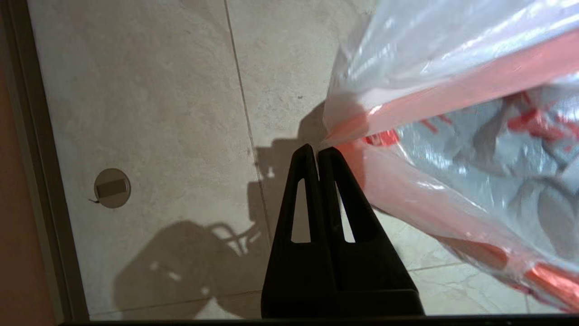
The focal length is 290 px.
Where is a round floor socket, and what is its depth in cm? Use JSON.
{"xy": [111, 187], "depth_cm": 43.1}
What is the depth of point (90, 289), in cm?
44.6
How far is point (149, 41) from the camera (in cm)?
41.6
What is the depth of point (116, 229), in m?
0.44
